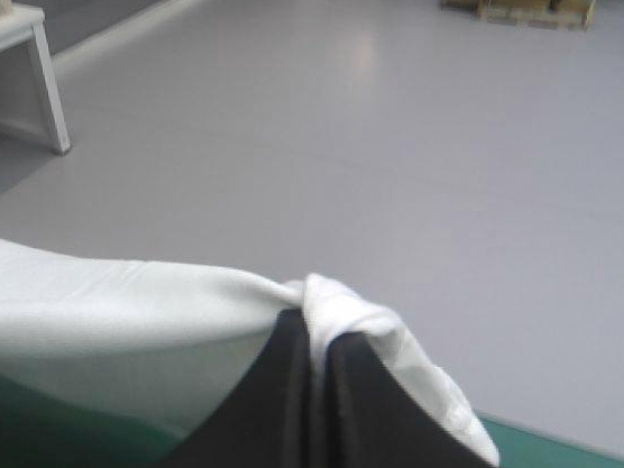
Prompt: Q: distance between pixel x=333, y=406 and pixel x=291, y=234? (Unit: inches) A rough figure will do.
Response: about 68 inches

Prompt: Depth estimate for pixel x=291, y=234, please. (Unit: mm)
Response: about 1811 millimeters

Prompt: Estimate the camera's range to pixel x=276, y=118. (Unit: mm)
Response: about 2487 millimeters

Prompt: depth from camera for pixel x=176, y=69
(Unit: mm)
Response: about 2903 millimeters

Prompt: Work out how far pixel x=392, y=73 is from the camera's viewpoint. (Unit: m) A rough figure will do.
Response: about 2.95 meters

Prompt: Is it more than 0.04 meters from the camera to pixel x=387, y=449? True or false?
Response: true

